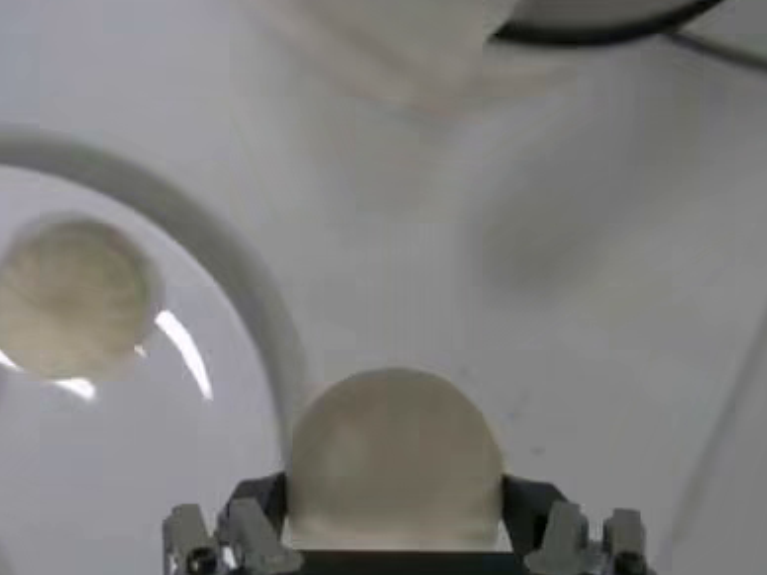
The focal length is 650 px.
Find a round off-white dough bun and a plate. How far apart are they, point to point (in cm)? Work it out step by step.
Round off-white dough bun: at (68, 291), depth ≈ 34.3 cm
Plate: at (89, 453), depth ≈ 38.0 cm
Offset in the image plane ≈ 9.3 cm
Depth offset = 38.0 − 34.3 = 3.7 cm
Distance = √(offset in the image plane² + depth offset²) = √(9.3² + 3.7²) = 10.0 cm
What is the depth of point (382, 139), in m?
0.400
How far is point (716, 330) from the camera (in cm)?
45.6
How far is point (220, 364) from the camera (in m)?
0.376
